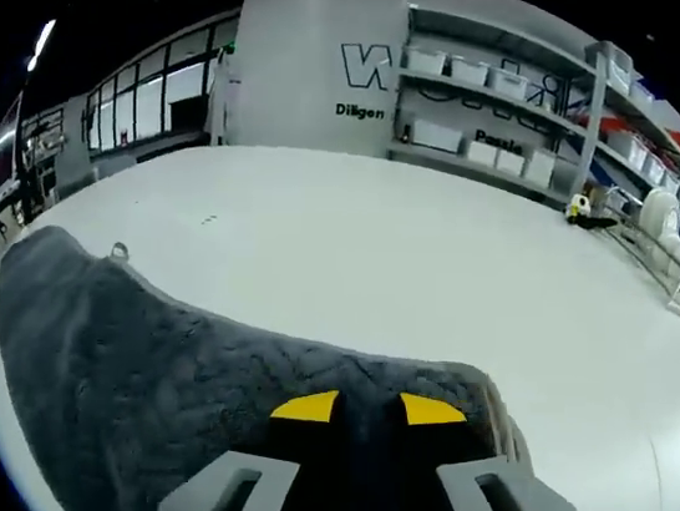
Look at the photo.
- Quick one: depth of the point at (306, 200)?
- It's 37.6 cm away.
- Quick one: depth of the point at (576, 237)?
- It's 43.8 cm away.
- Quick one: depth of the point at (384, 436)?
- It's 8.6 cm away.
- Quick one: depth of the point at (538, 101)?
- It's 158.2 cm away.
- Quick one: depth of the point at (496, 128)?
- It's 185.9 cm away.
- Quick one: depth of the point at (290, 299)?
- It's 18.9 cm away.
